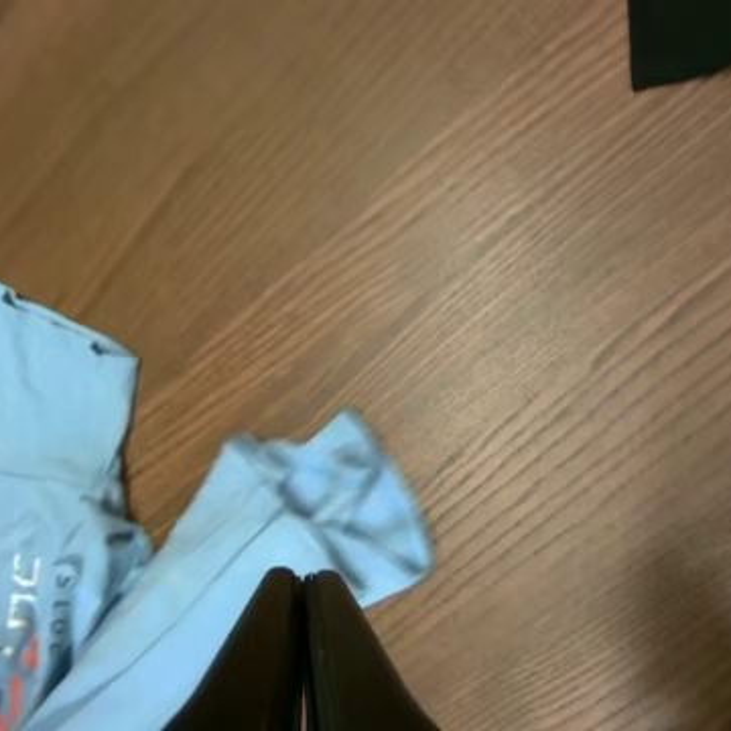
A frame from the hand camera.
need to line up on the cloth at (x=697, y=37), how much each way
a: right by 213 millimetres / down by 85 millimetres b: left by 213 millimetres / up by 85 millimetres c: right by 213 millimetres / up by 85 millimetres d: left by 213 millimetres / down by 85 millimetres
c
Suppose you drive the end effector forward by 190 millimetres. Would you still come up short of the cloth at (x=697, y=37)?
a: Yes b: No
a
